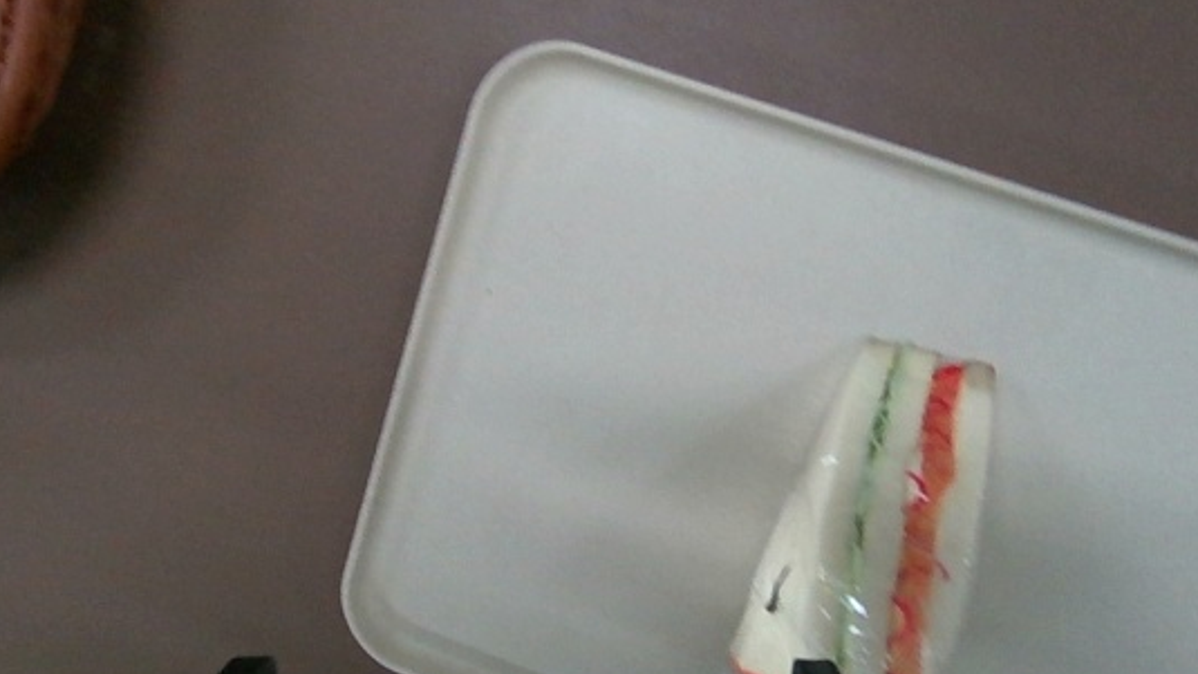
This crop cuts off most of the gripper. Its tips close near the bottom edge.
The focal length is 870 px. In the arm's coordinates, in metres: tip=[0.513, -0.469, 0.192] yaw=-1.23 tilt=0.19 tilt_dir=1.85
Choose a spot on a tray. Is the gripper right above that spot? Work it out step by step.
Tray: at (668, 258)
Where the gripper would land: (660, 454)
Error right in the image ≈ 0.005 m
Error up in the image ≈ 0.076 m
Image right, in the arm's axes = (cos(yaw), sin(yaw)) = (cos(-1.23), sin(-1.23)) = (0.334, -0.942)
Image up, in the arm's axes = (-sin(yaw), cos(yaw)) = (0.942, 0.334)
Move = error right × image right + error up × image up = 0.005 × (0.334, -0.942) + 0.076 × (0.942, 0.334) = (0.073, 0.021) m
Target = tip + move = (0.513, -0.469) + (0.073, 0.021) = (0.586, -0.448) m
Distance to move = √(0.073² + 0.021²) = 0.076 m
Lined up (within 0.02 m)? 0.076 ≥ 0.02, so no
